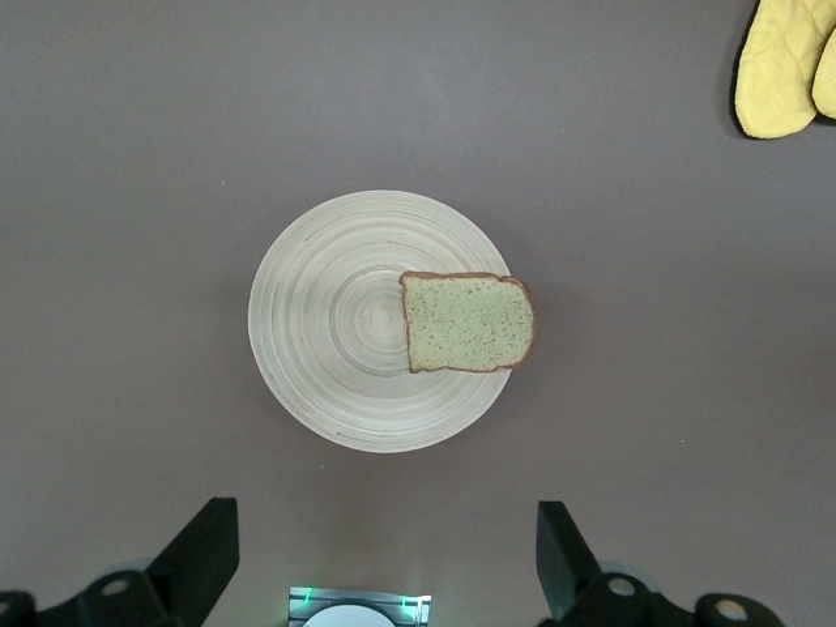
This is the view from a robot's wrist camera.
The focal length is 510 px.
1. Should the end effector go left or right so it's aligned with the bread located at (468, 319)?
right
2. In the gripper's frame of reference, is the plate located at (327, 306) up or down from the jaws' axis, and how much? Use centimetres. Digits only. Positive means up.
4.0
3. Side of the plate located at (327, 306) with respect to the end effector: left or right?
left
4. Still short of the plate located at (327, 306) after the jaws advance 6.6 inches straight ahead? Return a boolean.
True
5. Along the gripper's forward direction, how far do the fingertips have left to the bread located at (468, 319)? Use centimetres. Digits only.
38.6
